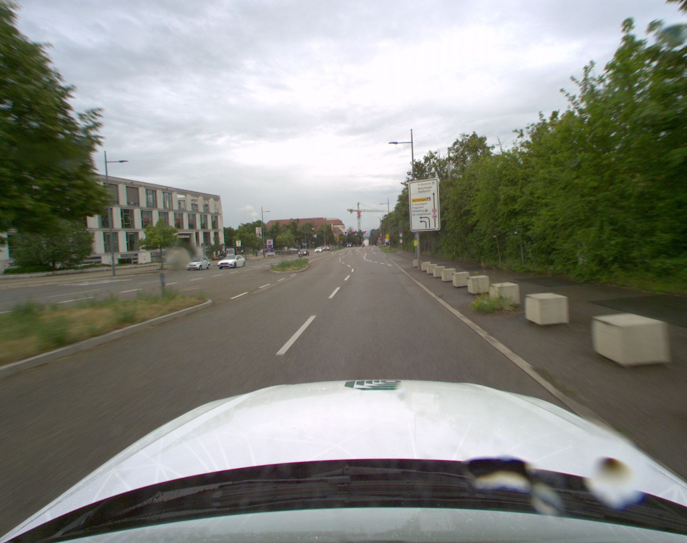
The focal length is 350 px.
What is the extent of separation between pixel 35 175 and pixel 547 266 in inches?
638

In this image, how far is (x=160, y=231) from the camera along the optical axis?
130 ft

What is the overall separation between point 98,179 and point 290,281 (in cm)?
950

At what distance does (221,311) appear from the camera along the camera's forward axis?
9106mm

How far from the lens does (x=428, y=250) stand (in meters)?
43.3

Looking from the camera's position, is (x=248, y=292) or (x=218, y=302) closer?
(x=218, y=302)

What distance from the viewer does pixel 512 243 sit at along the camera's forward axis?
16467 millimetres

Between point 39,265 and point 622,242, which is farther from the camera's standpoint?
point 39,265

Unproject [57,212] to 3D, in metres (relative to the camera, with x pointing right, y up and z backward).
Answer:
(-6.50, 1.35, -8.36)

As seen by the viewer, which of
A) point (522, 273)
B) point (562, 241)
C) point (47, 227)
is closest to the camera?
point (47, 227)

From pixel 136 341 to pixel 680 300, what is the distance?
10.4m

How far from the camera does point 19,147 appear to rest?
7336mm

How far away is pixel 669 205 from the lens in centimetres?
734

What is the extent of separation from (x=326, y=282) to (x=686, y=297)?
1155cm

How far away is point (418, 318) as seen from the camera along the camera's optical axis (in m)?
7.22

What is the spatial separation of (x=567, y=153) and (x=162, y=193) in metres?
75.3

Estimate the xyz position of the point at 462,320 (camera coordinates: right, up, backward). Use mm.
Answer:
(2452, -967, -6935)

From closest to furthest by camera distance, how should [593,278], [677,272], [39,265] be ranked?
[677,272] → [593,278] → [39,265]

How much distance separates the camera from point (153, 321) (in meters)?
7.71

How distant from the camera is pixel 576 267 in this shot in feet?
34.9

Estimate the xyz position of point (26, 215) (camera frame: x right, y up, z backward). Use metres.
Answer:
(-6.55, 1.17, -7.64)

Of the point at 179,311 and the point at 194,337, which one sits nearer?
the point at 194,337

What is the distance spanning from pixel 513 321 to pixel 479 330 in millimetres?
845
